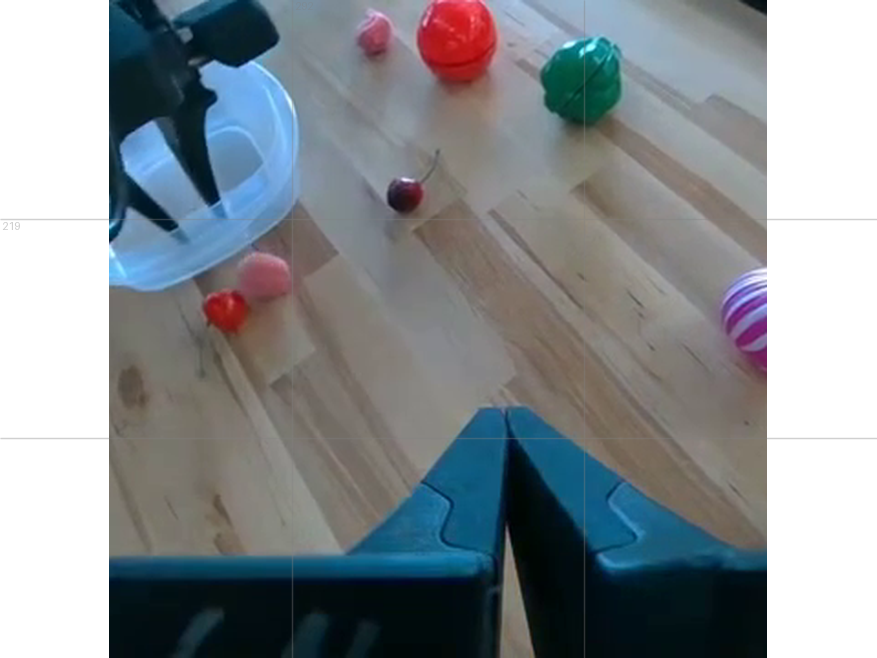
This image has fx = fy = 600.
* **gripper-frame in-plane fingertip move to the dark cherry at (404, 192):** Left by 39 mm / up by 5 mm
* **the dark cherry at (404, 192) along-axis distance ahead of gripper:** 295 mm
